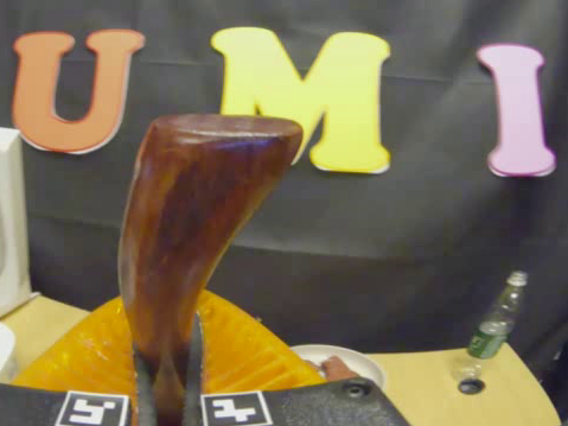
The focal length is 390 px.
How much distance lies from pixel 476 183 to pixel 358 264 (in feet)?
0.987

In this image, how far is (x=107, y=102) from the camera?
2.060 feet

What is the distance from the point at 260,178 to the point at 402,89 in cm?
71.0

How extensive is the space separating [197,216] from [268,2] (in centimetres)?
73.0

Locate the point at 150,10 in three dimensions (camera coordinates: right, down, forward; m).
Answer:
(-0.239, -0.444, 0.601)

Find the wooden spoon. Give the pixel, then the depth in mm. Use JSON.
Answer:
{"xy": [189, 217], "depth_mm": 78}

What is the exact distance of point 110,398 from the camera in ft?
0.229

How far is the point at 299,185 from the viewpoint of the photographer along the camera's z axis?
2.356 ft

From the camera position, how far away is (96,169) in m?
0.654

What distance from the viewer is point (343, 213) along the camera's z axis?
727mm

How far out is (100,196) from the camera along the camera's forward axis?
2.198 feet

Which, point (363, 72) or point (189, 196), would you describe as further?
point (363, 72)

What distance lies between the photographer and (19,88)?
0.573 meters

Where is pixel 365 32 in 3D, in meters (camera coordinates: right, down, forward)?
(0.190, -0.389, 0.678)

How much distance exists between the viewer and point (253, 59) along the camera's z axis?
66.5 cm

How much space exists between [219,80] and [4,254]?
0.531 m

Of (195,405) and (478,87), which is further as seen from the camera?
(478,87)

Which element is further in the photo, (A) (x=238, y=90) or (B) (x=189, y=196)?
(A) (x=238, y=90)
